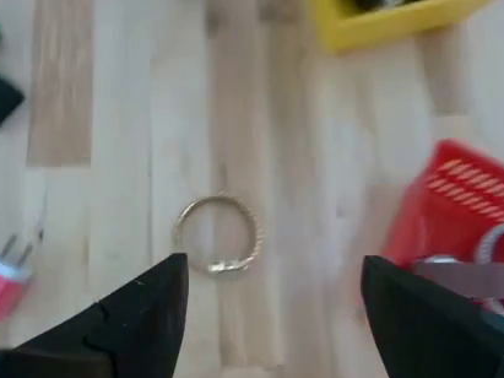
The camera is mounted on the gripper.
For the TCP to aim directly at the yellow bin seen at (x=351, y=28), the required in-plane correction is 0.07m right and 0.07m up.
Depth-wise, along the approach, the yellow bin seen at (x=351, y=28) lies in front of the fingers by 0.21m.
